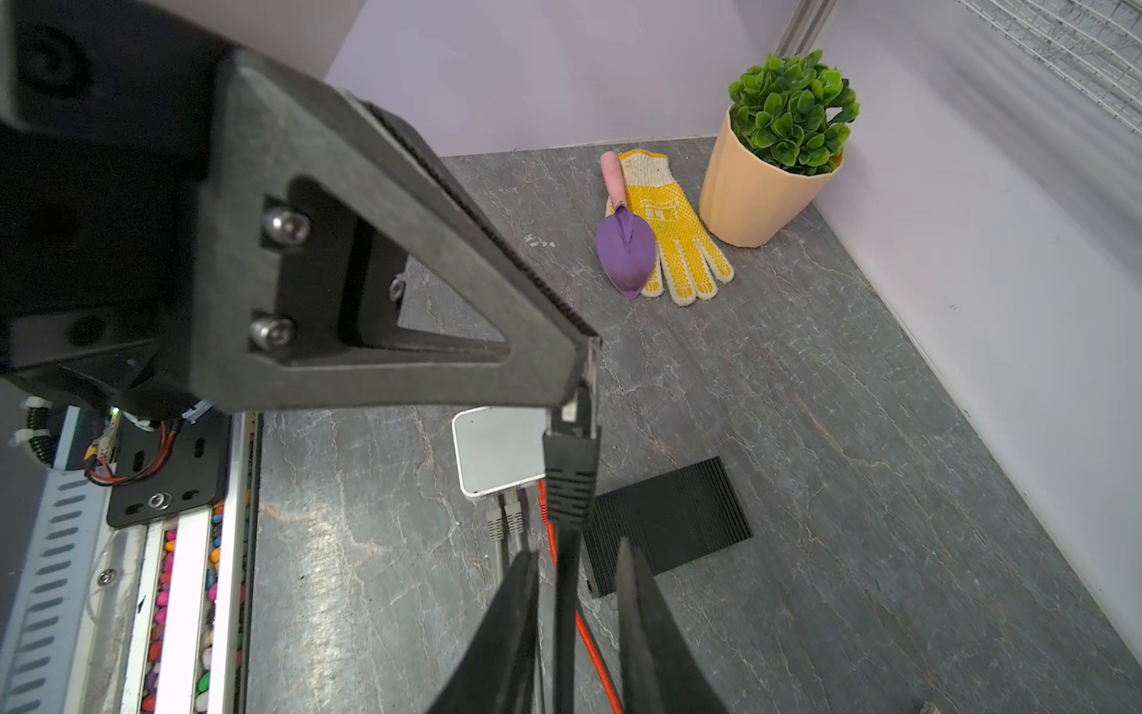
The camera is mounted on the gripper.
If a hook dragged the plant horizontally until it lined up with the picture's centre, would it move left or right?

left

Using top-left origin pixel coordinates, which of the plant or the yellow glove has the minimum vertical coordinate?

the plant

